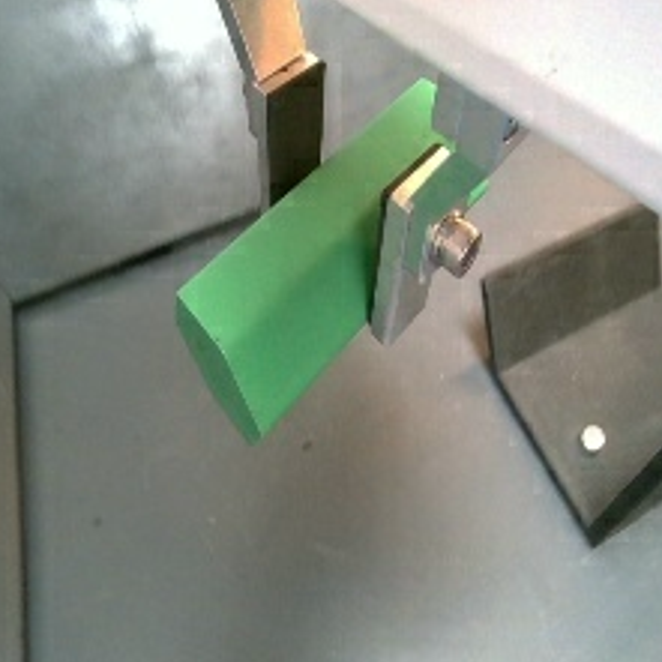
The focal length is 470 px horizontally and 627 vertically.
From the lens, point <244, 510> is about 8.9 inches away.
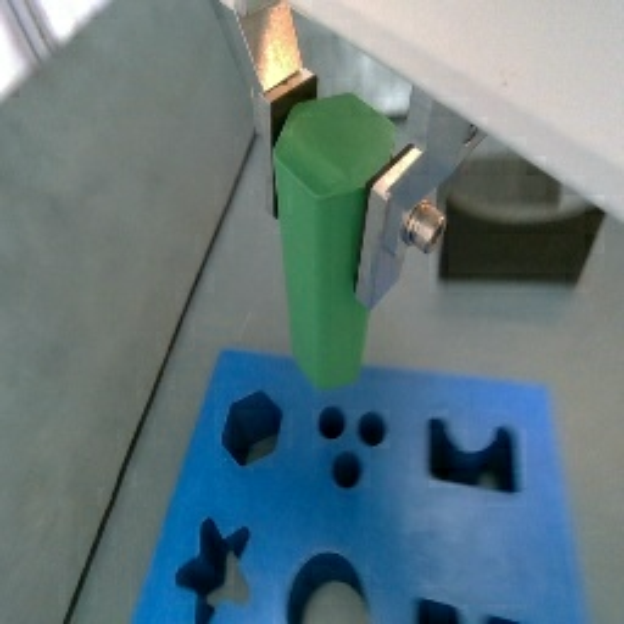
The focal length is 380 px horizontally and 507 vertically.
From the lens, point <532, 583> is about 7.5 inches away.
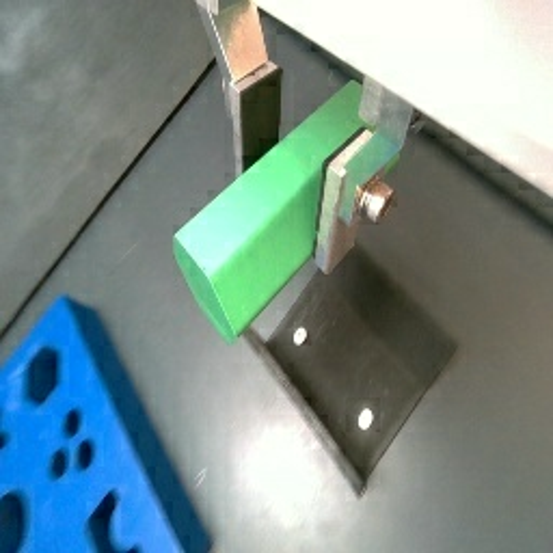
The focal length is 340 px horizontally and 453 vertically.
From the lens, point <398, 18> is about 2.7 inches away.
